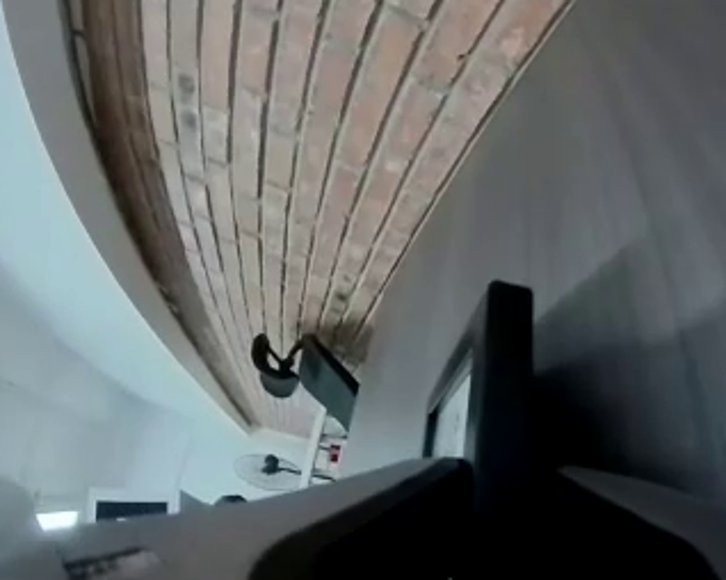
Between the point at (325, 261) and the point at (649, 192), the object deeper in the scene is the point at (325, 261).
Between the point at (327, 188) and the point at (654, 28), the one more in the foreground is the point at (654, 28).
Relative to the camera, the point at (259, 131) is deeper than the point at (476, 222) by 243 millimeters.
